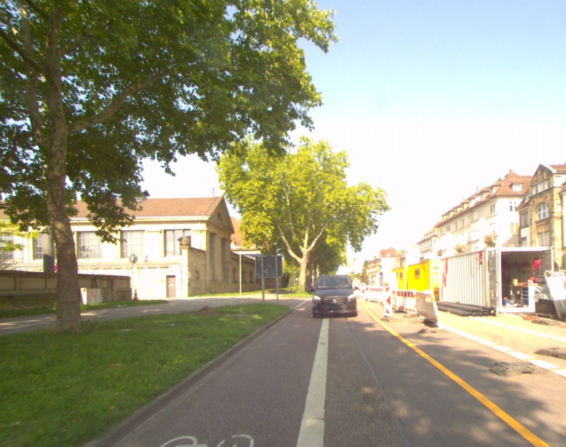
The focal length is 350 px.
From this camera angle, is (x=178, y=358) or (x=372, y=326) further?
(x=372, y=326)

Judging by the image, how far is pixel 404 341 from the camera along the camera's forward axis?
27.6 ft

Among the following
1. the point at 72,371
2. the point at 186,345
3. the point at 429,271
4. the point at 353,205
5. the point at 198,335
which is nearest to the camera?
the point at 72,371

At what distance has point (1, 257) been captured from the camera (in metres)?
21.4

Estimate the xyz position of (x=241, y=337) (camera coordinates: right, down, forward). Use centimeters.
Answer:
(-109, 311, 938)

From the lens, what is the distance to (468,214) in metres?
67.4

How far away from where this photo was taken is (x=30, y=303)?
15.7 meters

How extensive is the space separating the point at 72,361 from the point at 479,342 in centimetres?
875

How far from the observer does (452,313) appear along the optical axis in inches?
524

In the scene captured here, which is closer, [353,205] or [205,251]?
[205,251]

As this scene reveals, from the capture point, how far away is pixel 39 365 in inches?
245

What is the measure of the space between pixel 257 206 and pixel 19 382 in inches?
1329

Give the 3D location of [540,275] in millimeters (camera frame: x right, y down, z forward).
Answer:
(10501, 2029, 12815)

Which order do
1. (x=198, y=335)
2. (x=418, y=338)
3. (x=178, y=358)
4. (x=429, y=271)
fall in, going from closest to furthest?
(x=178, y=358) < (x=418, y=338) < (x=198, y=335) < (x=429, y=271)

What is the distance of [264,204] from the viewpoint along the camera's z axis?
39.5 meters

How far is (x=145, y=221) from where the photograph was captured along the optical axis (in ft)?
124

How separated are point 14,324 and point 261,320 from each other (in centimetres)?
810

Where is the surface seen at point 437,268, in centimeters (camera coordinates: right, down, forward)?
(967, 273, 2047)

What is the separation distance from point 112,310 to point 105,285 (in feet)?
12.2

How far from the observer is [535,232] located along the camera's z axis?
42388 millimetres

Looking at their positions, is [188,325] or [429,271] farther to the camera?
[429,271]

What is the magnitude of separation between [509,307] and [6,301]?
2021 centimetres

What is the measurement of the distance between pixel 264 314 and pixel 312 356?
8054mm
